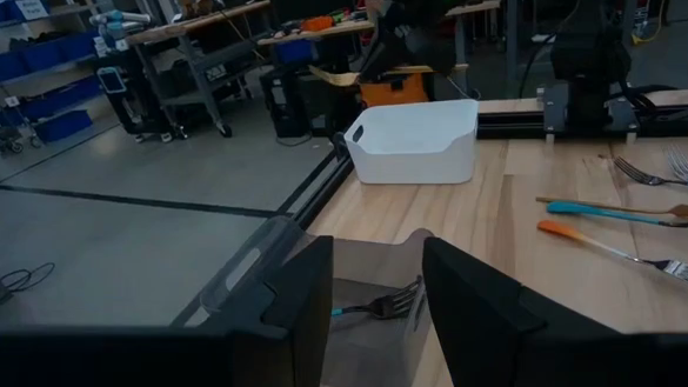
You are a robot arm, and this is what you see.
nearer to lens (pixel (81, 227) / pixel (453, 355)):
Pixel (453, 355).
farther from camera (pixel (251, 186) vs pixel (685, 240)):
Pixel (251, 186).
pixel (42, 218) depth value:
2.86 metres.
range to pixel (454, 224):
0.48 metres.
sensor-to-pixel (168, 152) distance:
3.49 metres.
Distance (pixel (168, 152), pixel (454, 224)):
3.50 metres.
